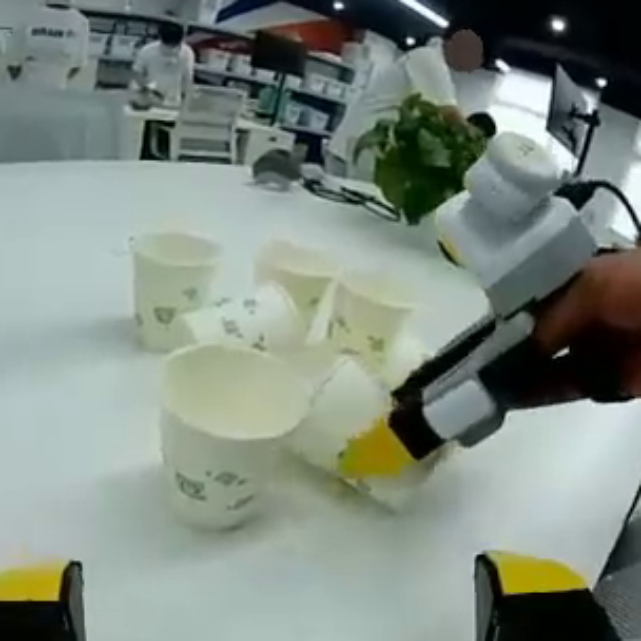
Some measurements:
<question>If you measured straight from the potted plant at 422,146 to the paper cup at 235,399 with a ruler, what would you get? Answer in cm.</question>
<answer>Looks like 69.5 cm.</answer>
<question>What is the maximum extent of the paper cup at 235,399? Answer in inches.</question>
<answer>Maybe 3.9 in.</answer>
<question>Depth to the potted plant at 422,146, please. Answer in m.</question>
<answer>Somewhere near 0.722 m.</answer>
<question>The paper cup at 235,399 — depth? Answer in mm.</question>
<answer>I'd estimate 240 mm.</answer>
